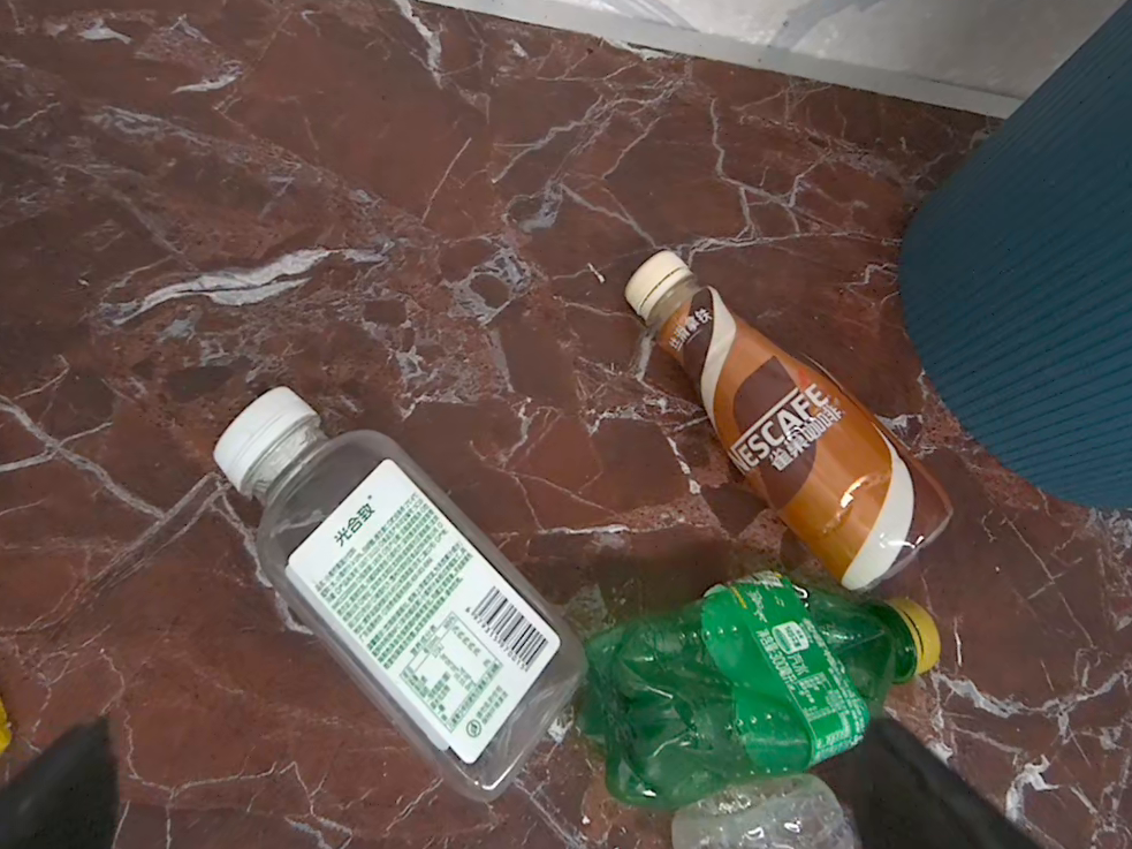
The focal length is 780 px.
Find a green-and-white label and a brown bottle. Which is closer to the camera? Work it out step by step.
Green-and-white label: pixel (408, 592), depth ≈ 28.6 cm
Brown bottle: pixel (860, 500), depth ≈ 32.1 cm
Comparison: 28.6 < 32.1
Closer: green-and-white label
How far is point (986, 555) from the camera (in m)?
0.391
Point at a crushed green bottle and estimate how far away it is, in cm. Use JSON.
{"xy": [737, 688], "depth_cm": 30.0}
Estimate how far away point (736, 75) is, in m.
0.489
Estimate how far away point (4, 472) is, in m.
0.310
